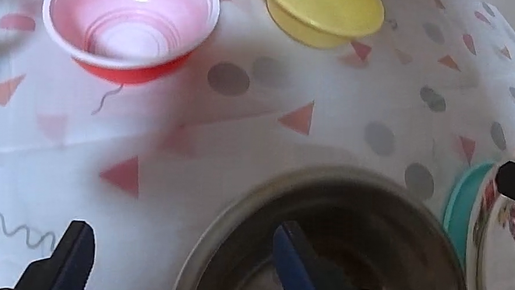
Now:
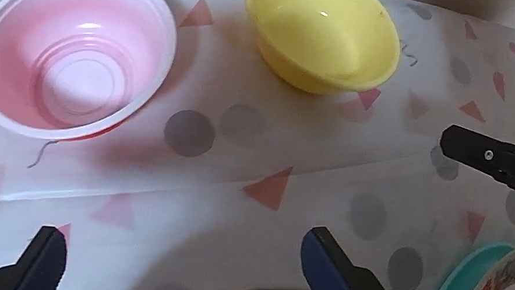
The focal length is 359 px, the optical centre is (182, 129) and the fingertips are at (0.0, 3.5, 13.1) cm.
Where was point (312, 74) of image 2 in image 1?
[321, 30]
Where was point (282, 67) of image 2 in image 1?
[295, 28]
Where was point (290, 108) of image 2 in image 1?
[304, 58]
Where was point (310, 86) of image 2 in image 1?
[318, 41]
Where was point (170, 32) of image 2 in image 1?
out of view
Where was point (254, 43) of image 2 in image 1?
[268, 13]
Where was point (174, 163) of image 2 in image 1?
[219, 102]
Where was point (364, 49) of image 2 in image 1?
[358, 12]
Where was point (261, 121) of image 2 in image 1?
[284, 68]
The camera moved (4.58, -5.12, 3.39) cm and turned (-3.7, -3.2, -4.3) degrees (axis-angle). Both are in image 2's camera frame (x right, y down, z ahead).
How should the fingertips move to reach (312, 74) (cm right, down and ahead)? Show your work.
In image 1: (321, 30)
Lens distortion: too large to triangulate
Depth by eye ≈ 20.1 cm
Right of the camera ≈ 7.7 cm
Down from the camera ≈ -3.3 cm
Offset = (right, down, depth) − fingertips = (7.7, -3.3, 20.1) − (0.0, 3.5, 13.1) = (7.7, -6.8, 7.0) cm
Is that point where the fingertips would close? no
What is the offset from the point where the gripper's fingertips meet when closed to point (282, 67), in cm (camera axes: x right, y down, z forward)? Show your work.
In image 1: (295, 28)
Lens distortion: too large to triangulate
Depth by eye ≈ 21.9 cm
Right of the camera ≈ 6.4 cm
Down from the camera ≈ -3.9 cm
Offset = (right, down, depth) − fingertips = (6.4, -3.9, 21.9) − (0.0, 3.5, 13.1) = (6.4, -7.4, 8.8) cm
Is that point where the fingertips would close? no
